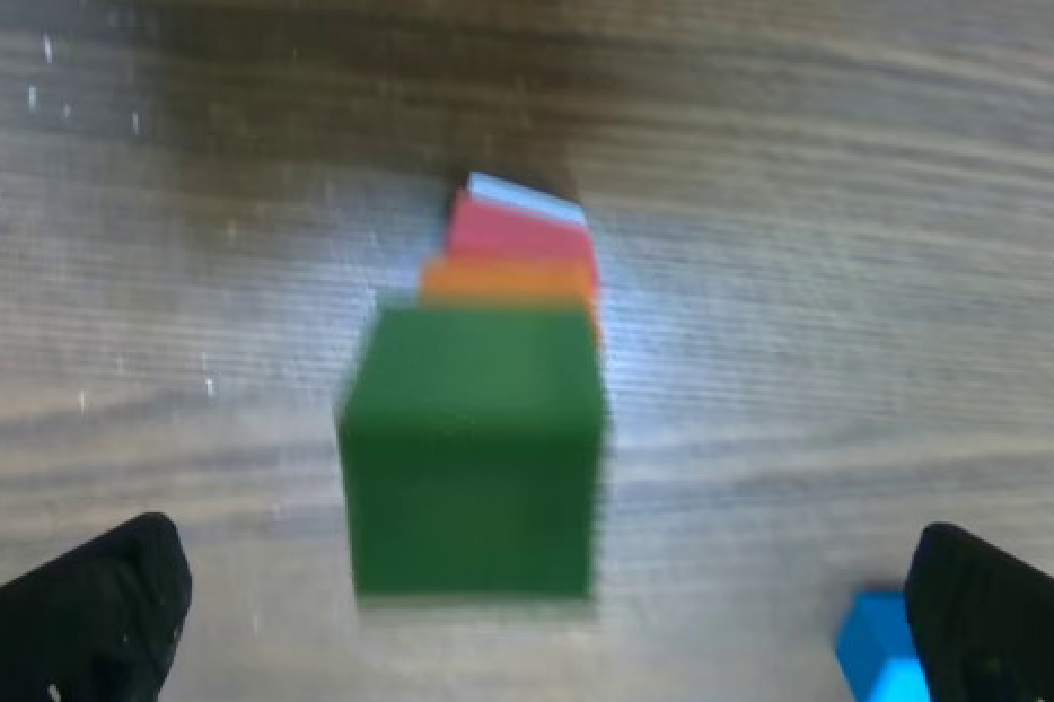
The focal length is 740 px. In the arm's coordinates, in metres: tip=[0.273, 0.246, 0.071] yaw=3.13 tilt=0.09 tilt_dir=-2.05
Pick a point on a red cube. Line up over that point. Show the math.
Red cube: at (520, 217)
Spot straight below the gripper: (536, 314)
Error right in the picture: about -0.003 m
Error up in the picture: about 0.029 m
Picture right, in the arm's axes = (cos(yaw), sin(yaw)) = (cos(3.13), sin(3.13)) = (-1.000, 0.012)
Picture up, in the arm's axes = (-sin(yaw), cos(yaw)) = (-0.012, -1.000)
Move = error right * picture right + error up * picture up = -0.003 * (-1.000, 0.012) + 0.029 * (-0.012, -1.000) = (0.003, -0.029) m
Goal = tip + move = (0.273, 0.246) + (0.003, -0.029) = (0.276, 0.217) m
Distance to move = sqrt(0.003^2 + (-0.029)^2) = 0.029 m
Lined up before the move (within 0.02 m)? 0.029 >= 0.02, so no
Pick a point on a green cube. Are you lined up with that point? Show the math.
Green cube: at (475, 450)
Spot straight below the gripper: (536, 314)
Error right in the picture: about -0.007 m
Error up in the picture: about 0.027 m (measured parallel to the ground, though from here the point appears below the landing spot)
Picture right, in the arm's axes = (cos(yaw), sin(yaw)) = (cos(3.13), sin(3.13)) = (-1.000, 0.012)
Picture up, in the arm's axes = (-sin(yaw), cos(yaw)) = (-0.012, -1.000)
Move = error right * picture right + error up * picture up = -0.007 * (-1.000, 0.012) + 0.027 * (-0.012, -1.000) = (0.007, -0.027) m
Goal = tip + move = (0.273, 0.246) + (0.007, -0.027) = (0.280, 0.219) m
Distance to move = sqrt(0.007^2 + (-0.027)^2) = 0.028 m
Lined up (within 0.02 m)? 0.028 >= 0.02, so no
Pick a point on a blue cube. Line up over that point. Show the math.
Blue cube: at (883, 657)
Spot straight below the gripper: (536, 314)
Error right in the picture: about 0.099 m
Error up in the picture: about -0.098 m
Picture right, in the arm's axes = (cos(yaw), sin(yaw)) = (cos(3.13), sin(3.13)) = (-1.000, 0.012)
Picture up, in the arm's axes = (-sin(yaw), cos(yaw)) = (-0.012, -1.000)
Move = error right * picture right + error up * picture up = 0.099 * (-1.000, 0.012) + (-0.098) * (-0.012, -1.000) = (-0.098, 0.099) m
Goal = tip + move = (0.273, 0.246) + (-0.098, 0.099) = (0.175, 0.345) m
Distance to move = sqrt((-0.098)^2 + 0.099^2) = 0.139 m
Lined up before the move (within 0.02 m)? 0.139 >= 0.02, so no
